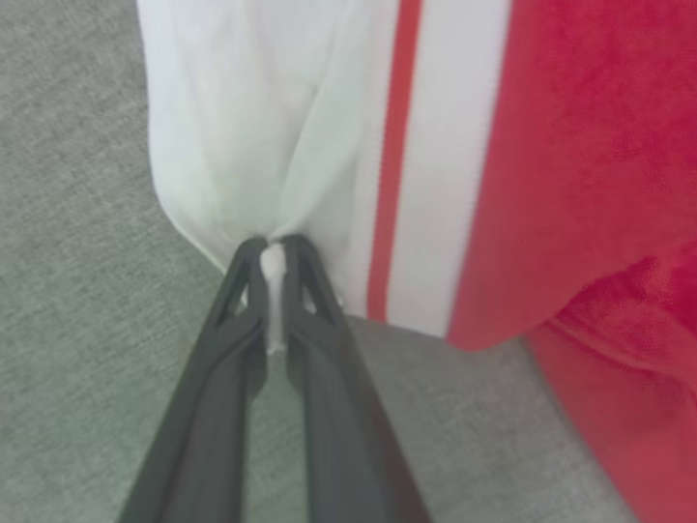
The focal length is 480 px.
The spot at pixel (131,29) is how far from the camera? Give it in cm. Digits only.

9.0

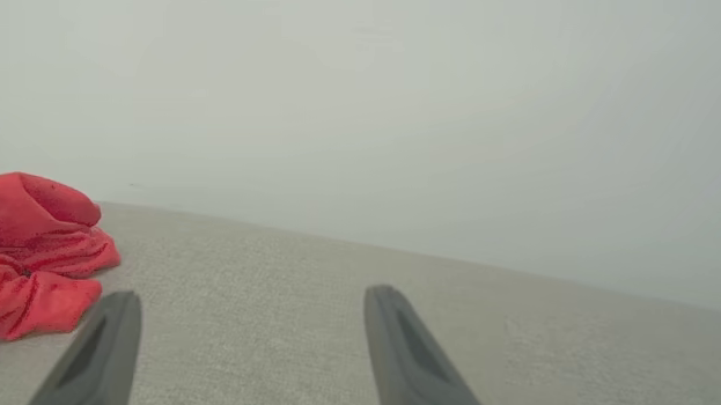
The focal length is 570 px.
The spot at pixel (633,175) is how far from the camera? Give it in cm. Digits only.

67.3

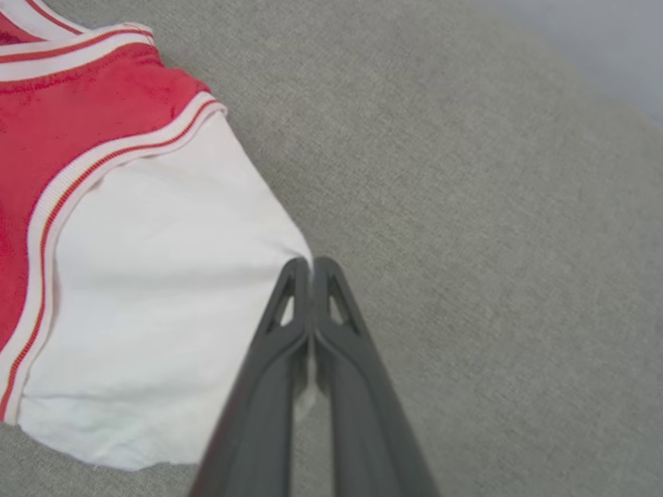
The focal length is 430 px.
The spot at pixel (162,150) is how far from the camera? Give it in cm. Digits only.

17.2

